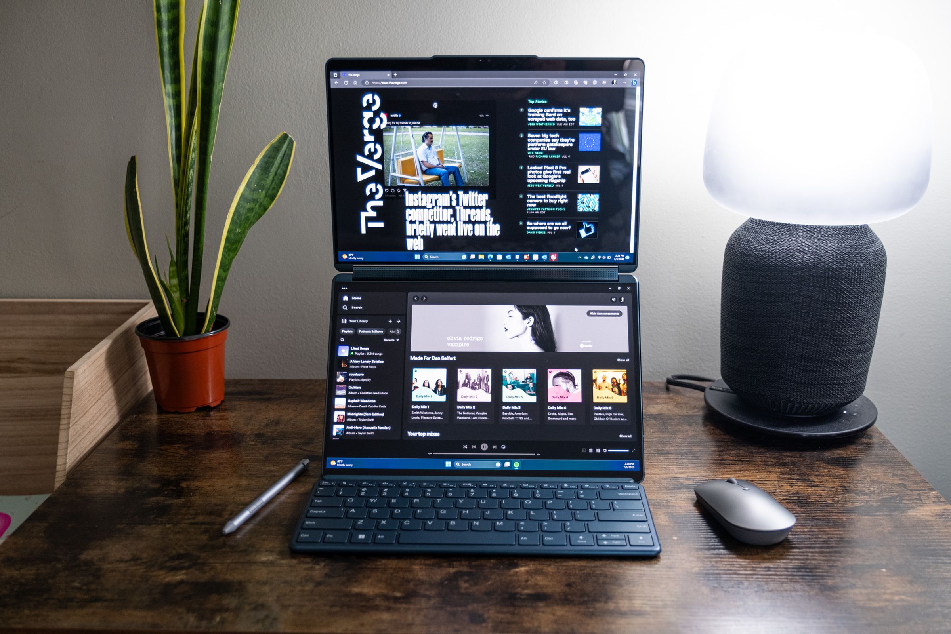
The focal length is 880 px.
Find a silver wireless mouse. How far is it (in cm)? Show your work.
Pixel: (745, 511)
Opposite edges: (696, 486), (788, 532)
Span in pixels = √((788 - 696)² + (532 - 486)²) = 103 px
Physical span ≈ 8.4 cm
Distance from the camera = focal length × physical span / span in pixels = 880 × 8.4 / 103 = 71.8 cm
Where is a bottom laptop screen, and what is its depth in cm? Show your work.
Pixel: (483, 378)
Opposite edges: (329, 376), (640, 381)
Span in pixels = √((640 - 329)² + (381 - 376)²) = 311 px
Physical span ≈ 28.8 cm
Distance from the camera = focal length × physical span / span in pixels = 880 × 28.8 / 311 = 81.5 cm
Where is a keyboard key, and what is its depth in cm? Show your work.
Pixel: (459, 538)
Opposite edges: (400, 537), (514, 539)
Span in pixels = √((514 - 400)² + (539 - 537)²) = 114 px
Physical span ≈ 9.2 cm
Distance from the camera = focal length × physical span / span in pixels = 880 × 9.2 / 114 = 71.0 cm
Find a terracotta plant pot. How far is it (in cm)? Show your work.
Pixel: (186, 365)
Opposite edges: (153, 317), (214, 406)
Span in pixels = √((214 - 153)² + (406 - 317)²) = 108 px
Physical span ≈ 11.3 cm
Distance from the camera = focal length × physical span / span in pixels = 880 × 11.3 / 108 = 92.1 cm
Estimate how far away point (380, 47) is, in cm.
97.7
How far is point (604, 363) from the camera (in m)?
0.812
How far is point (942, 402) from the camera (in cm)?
105.7
